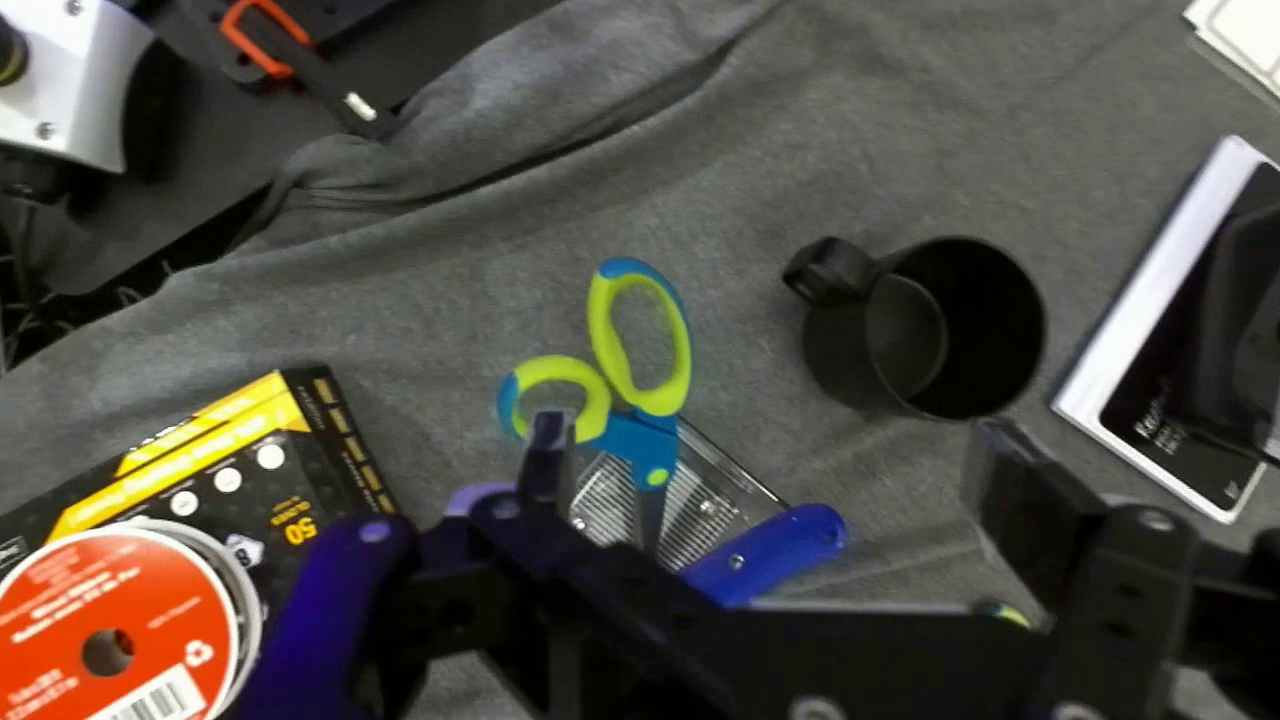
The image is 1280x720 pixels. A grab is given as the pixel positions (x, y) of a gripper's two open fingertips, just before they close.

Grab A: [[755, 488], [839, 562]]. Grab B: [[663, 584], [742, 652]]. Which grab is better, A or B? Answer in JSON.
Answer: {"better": "A", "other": "misses"}

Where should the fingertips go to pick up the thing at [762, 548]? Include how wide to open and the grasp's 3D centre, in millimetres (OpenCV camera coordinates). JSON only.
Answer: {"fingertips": [[741, 515], [801, 590]], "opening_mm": 43, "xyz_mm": [59, 85, 328]}

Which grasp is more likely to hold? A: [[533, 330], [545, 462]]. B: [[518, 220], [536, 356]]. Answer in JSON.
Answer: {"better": "A", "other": "finger_hits_object"}

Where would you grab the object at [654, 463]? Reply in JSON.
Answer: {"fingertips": [[481, 360], [641, 339]]}

